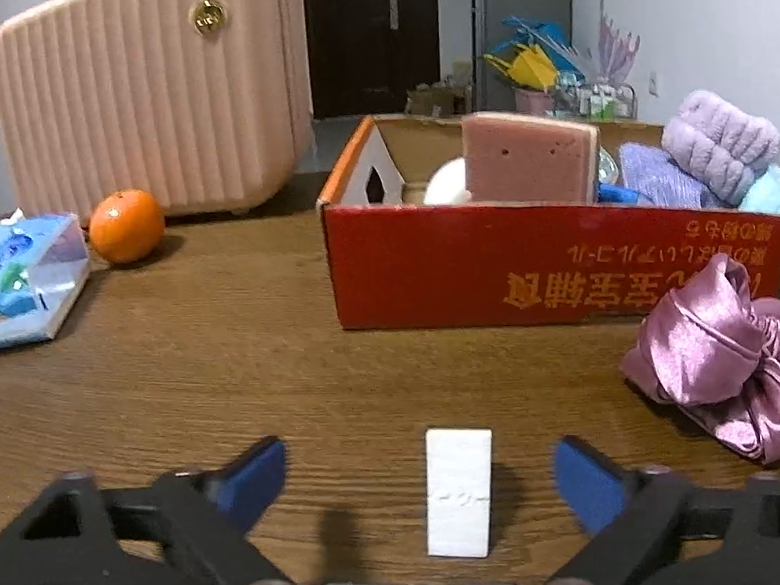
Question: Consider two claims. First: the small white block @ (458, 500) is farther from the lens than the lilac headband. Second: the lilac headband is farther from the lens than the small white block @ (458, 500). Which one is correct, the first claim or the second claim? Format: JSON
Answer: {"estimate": "the second claim"}

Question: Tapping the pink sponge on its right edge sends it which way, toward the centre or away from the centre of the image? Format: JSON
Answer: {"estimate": "toward the centre"}

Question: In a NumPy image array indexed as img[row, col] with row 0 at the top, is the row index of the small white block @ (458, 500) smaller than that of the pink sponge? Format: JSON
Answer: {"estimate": "no"}

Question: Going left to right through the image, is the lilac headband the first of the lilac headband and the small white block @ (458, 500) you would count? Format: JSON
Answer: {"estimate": "no"}

